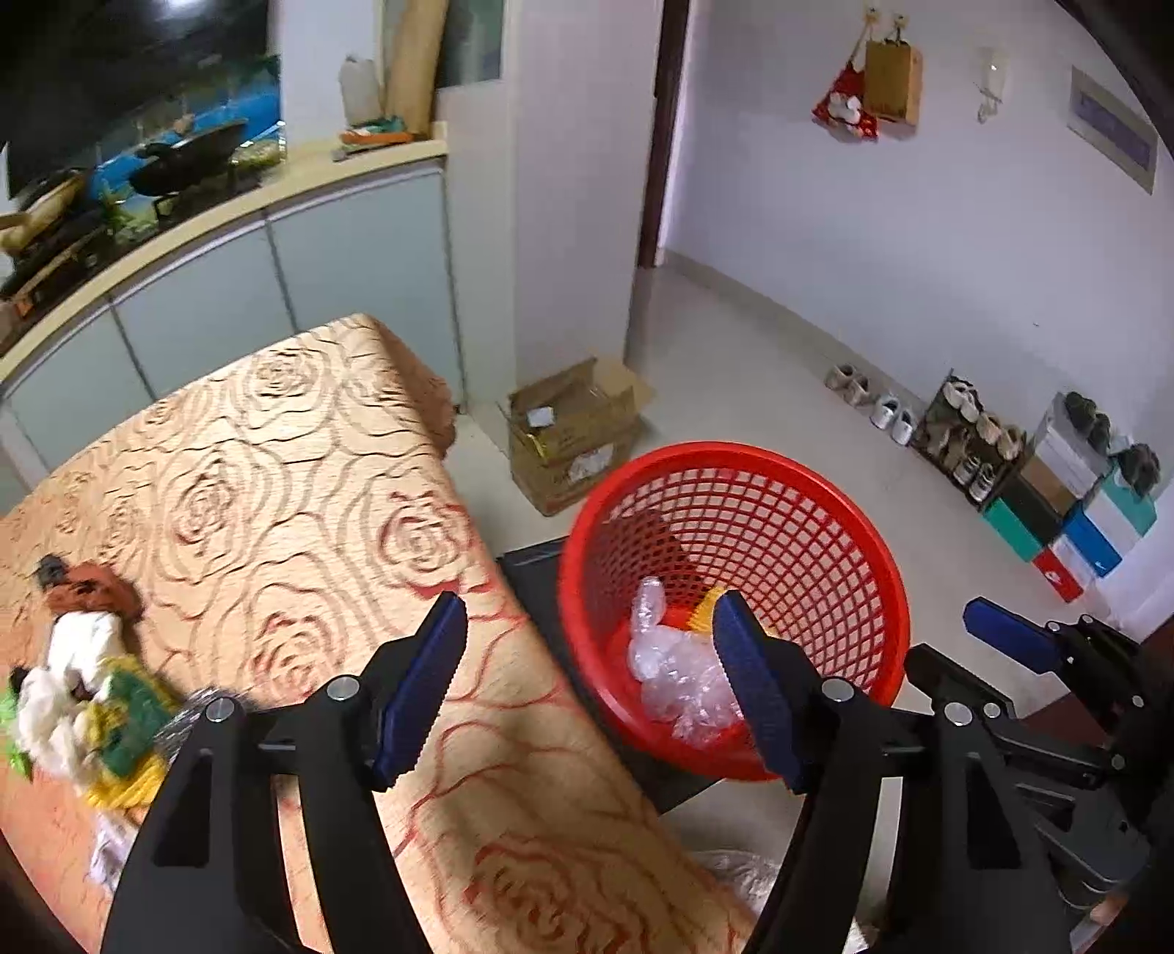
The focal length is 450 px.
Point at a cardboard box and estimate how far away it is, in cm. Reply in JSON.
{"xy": [580, 434], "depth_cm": 97.0}
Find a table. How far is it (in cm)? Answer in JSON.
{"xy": [294, 478], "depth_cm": 23.9}
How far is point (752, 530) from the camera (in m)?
0.321
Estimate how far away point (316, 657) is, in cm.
17.3
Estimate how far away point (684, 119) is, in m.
1.559
